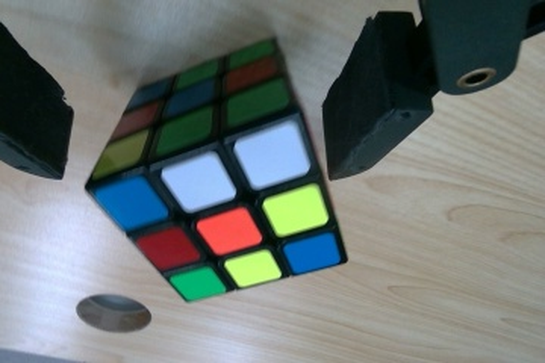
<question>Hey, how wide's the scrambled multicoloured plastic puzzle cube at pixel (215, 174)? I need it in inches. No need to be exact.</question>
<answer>Roughly 2 inches.</answer>
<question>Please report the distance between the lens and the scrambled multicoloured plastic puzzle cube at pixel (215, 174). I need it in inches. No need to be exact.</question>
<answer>I'd say 3 inches.</answer>
